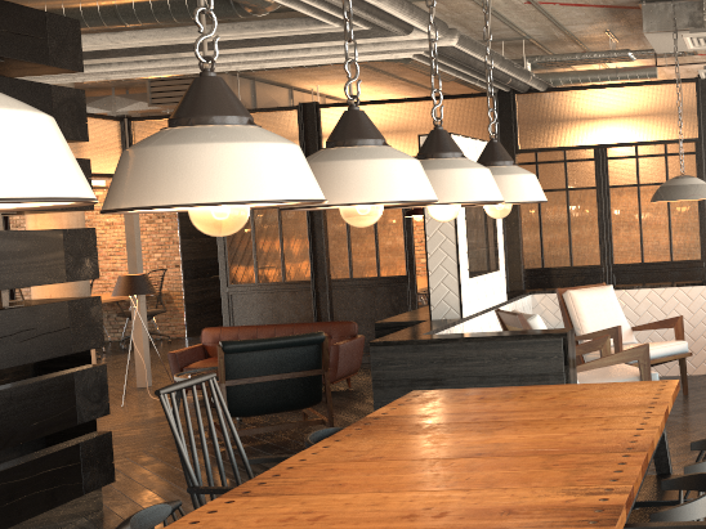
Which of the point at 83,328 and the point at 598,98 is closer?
the point at 83,328

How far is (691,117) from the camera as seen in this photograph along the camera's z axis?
9.73 metres

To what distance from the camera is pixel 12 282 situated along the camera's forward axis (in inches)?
236

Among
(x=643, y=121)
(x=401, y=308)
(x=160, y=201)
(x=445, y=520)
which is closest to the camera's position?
(x=160, y=201)

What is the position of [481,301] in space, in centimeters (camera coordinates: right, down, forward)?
(94, 28, 799)

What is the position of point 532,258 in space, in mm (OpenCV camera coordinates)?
(1896, -67, 11430)

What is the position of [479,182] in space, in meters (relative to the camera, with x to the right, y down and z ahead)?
(0.36, -0.24, 3.08)

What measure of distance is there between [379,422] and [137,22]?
363 centimetres

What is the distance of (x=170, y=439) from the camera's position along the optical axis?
866 centimetres

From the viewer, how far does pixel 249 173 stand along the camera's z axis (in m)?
1.82

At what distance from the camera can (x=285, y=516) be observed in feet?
9.37

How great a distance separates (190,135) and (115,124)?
10.1 m

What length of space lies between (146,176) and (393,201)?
0.71m

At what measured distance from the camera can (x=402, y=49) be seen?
763cm

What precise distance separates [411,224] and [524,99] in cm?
218

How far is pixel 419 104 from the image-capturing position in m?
10.7

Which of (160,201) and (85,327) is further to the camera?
(85,327)

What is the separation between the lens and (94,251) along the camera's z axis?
6636 millimetres

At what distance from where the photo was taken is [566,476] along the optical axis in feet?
9.50

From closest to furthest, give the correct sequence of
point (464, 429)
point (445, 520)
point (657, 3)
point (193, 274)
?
point (445, 520) < point (464, 429) < point (657, 3) < point (193, 274)

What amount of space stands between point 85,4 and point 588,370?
143 inches

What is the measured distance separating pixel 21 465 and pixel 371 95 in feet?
27.8

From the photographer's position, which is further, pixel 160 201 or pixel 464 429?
pixel 464 429
